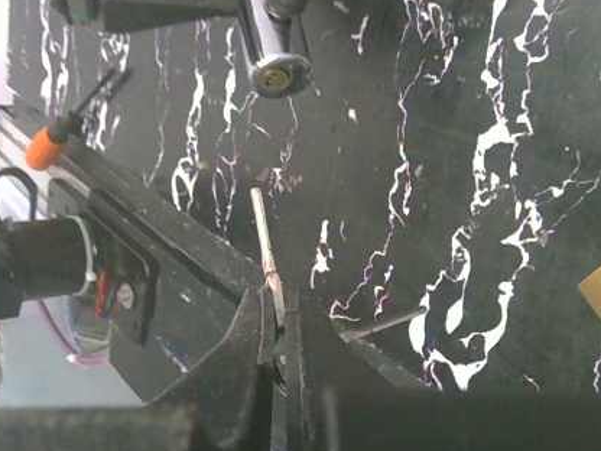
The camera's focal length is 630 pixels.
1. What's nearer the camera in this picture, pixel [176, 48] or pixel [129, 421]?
pixel [129, 421]
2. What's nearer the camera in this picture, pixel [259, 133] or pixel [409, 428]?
pixel [409, 428]
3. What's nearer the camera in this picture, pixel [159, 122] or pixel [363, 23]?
pixel [363, 23]
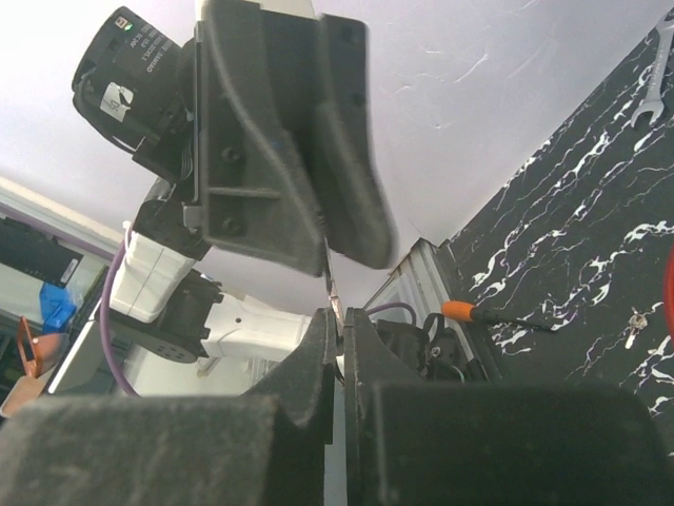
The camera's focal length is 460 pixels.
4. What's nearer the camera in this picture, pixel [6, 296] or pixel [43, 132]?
pixel [43, 132]
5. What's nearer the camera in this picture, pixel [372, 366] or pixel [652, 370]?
pixel [372, 366]
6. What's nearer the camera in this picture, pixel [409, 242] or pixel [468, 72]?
pixel [468, 72]
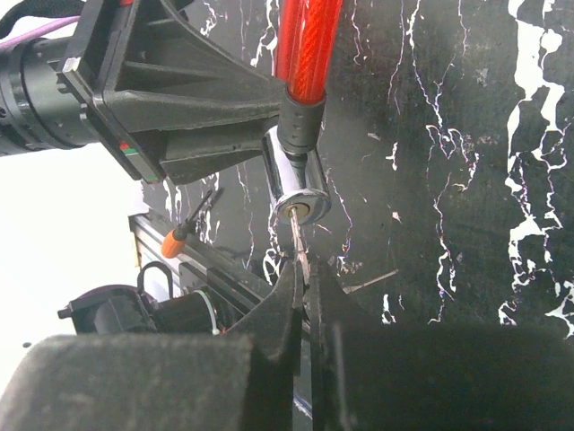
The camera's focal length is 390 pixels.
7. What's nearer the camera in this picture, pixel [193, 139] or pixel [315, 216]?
pixel [315, 216]
